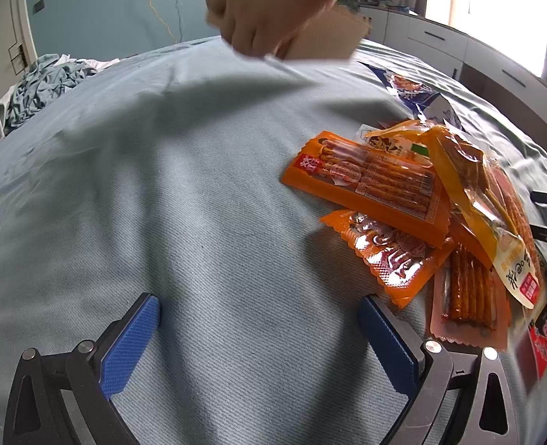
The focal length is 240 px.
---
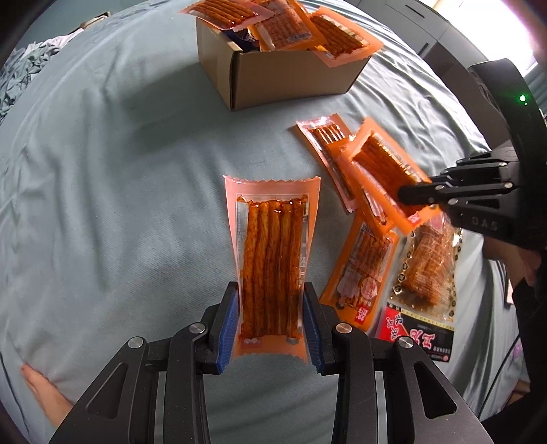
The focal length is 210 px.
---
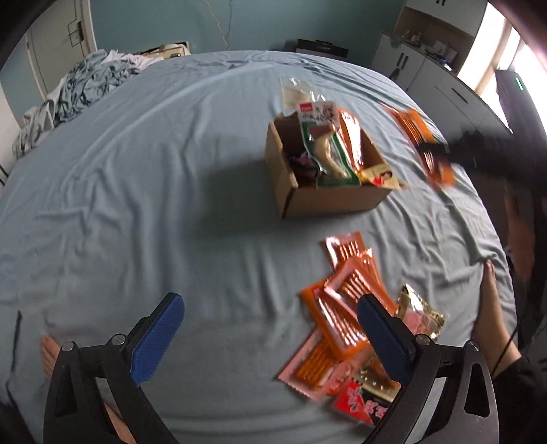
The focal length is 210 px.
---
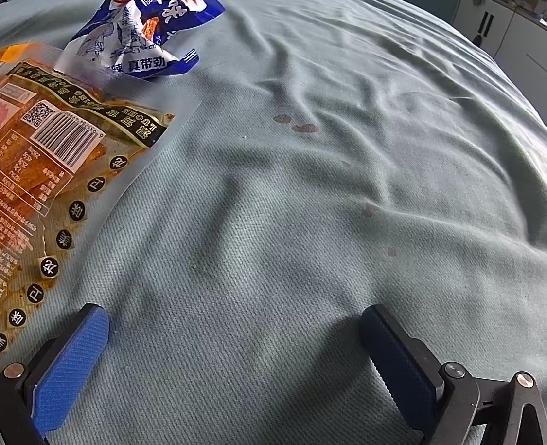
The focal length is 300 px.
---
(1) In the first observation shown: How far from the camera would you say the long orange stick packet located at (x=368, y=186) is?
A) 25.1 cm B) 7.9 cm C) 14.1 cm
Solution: C
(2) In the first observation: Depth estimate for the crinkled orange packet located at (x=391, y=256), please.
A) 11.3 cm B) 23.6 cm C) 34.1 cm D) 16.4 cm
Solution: A
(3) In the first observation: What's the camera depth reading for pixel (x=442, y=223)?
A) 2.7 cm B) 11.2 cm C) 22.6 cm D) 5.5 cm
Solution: B
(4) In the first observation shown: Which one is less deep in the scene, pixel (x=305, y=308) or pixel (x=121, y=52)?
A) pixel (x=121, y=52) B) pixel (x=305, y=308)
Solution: B
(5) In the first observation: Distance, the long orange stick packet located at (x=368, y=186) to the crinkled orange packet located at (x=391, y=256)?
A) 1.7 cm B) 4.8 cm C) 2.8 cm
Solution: B
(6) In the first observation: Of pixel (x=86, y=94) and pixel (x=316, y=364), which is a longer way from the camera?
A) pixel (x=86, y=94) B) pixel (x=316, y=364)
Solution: A
